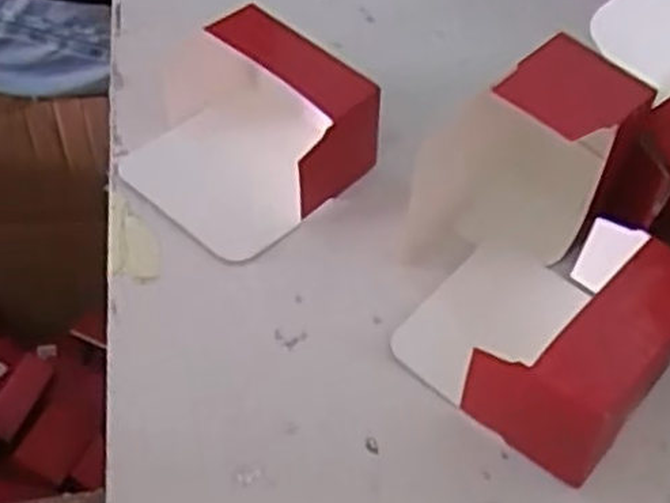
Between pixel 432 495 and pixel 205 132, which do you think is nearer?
pixel 432 495

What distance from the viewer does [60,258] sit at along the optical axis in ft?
3.61

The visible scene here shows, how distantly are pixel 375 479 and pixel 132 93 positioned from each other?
266 mm

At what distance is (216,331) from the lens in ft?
1.39

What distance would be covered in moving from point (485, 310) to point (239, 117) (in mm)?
176

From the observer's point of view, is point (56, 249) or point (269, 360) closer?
point (269, 360)

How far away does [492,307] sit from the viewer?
0.44 meters

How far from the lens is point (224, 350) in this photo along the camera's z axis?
417 mm

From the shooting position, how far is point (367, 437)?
1.287ft

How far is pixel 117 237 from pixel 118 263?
0.055ft

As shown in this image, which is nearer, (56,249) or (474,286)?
(474,286)

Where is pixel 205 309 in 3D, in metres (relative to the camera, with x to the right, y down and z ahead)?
(-0.060, 0.027, 0.430)

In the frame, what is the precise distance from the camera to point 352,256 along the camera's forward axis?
456mm

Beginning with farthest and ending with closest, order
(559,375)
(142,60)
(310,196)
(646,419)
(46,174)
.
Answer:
(46,174) → (142,60) → (310,196) → (646,419) → (559,375)

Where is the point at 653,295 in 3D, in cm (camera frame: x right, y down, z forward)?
(13.1, 1.8, 37.6)

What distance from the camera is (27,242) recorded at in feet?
3.55

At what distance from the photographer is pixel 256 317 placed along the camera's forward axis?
42.8 centimetres

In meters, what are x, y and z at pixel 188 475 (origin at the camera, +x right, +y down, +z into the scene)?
(-0.060, 0.092, 0.378)

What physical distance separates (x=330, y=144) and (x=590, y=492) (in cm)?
19.9

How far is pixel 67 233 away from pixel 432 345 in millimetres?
751

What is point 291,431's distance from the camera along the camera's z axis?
39.3 centimetres

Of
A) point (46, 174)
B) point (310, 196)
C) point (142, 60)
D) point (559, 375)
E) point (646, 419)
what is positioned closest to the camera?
point (559, 375)

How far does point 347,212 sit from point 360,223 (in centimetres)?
1.0
